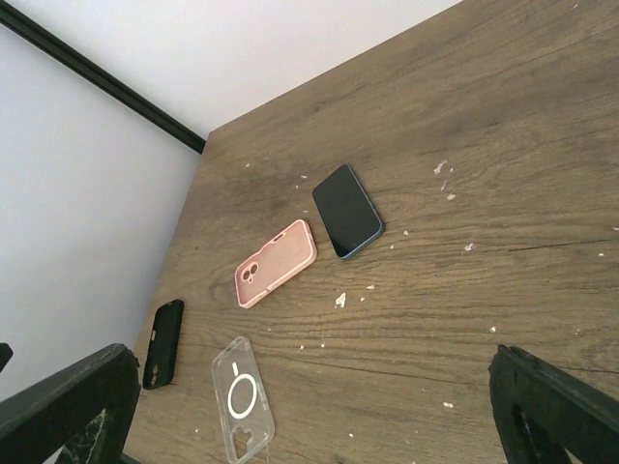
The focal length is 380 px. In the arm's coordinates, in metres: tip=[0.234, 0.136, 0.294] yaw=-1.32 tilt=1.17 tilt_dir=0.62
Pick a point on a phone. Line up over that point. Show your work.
Phone: at (353, 224)
Where the gripper would land: (559, 447)
Offset right in the image ≈ -0.152 m
Offset up in the image ≈ 0.256 m
Image right, in the arm's axes = (cos(yaw), sin(yaw)) = (cos(-1.32), sin(-1.32)) = (0.248, -0.969)
Image up, in the arm's axes = (-sin(yaw), cos(yaw)) = (0.969, 0.248)
Move = offset right × image right + offset up × image up = -0.152 × (0.248, -0.969) + 0.256 × (0.969, 0.248) = (0.210, 0.211) m
Goal = tip + move = (0.234, 0.136) + (0.210, 0.211) = (0.444, 0.347) m
Distance to move = √(0.210² + 0.211²) = 0.298 m
Lined up already (within 0.02 m)? 0.298 ≥ 0.02, so no
